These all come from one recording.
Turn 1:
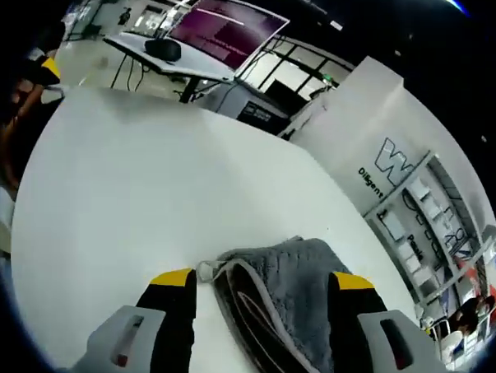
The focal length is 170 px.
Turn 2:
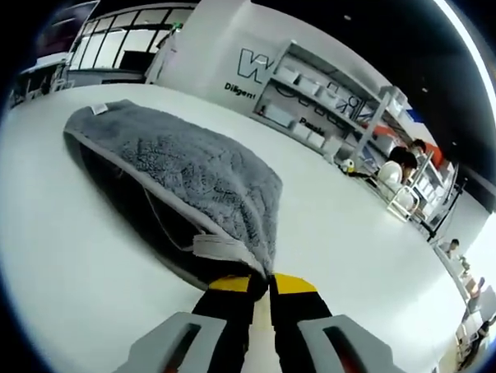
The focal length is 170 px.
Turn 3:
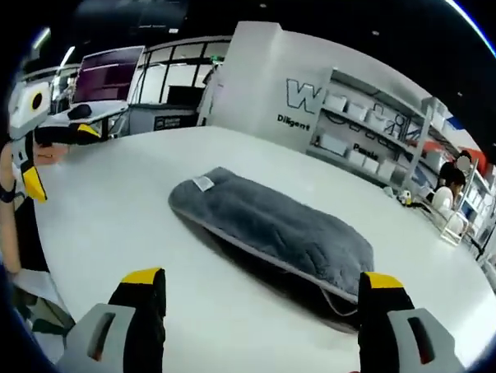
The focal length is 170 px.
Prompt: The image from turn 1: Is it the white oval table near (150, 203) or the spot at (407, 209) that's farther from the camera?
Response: The spot at (407, 209), it's more distant.

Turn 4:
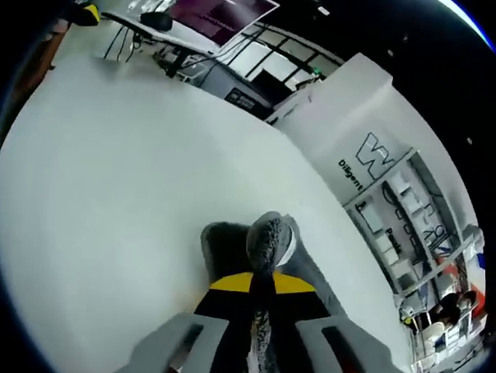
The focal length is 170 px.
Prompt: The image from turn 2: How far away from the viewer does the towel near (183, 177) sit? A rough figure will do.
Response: 12 cm or so.

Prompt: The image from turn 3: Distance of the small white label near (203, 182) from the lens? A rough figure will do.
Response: Roughly 32 cm from the viewpoint.

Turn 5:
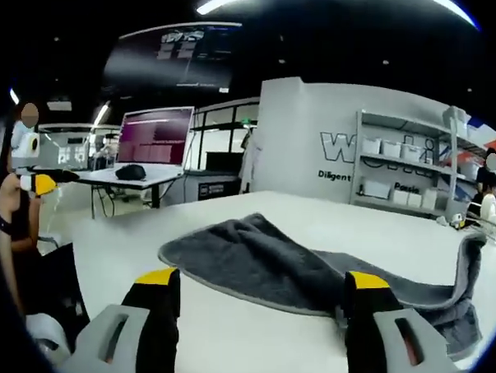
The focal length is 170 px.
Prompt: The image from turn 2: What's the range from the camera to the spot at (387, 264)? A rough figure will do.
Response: I'd say 23 cm.

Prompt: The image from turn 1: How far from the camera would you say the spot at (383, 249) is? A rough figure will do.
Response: The depth is 70 cm.

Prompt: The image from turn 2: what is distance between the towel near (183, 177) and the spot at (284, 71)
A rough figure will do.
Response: Around 235 cm, point to point.

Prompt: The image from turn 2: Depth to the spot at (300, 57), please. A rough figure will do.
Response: Its depth is about 198 cm.

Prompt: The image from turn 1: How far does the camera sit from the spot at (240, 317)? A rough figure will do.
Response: 13 cm or so.

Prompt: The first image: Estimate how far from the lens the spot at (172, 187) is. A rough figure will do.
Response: I'd say 22 cm.

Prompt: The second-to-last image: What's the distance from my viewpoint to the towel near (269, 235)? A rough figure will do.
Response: Somewhere near 11 cm.

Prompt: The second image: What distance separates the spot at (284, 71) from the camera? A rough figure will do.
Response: Close to 187 cm.

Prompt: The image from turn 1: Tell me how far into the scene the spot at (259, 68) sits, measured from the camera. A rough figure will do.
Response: 391 cm or so.

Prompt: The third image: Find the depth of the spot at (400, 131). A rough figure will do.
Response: About 193 cm.

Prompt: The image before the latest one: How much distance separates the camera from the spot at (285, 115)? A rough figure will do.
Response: Around 243 cm.

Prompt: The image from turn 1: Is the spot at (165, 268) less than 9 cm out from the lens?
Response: nope

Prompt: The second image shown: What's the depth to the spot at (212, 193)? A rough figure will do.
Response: Roughly 12 cm.

